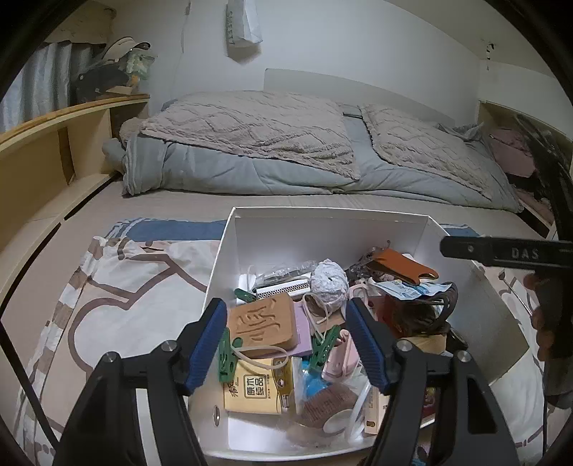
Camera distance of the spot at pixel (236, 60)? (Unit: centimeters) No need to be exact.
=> 71 centimeters.
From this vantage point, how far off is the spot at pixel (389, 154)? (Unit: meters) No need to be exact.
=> 0.69 meters.
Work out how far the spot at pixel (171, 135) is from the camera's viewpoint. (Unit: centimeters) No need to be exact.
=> 51 centimeters.
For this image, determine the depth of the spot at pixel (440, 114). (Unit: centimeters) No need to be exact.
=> 89 centimeters.
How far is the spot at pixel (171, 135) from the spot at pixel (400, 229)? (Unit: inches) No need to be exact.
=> 24 inches.
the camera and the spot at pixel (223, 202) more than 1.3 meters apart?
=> No.
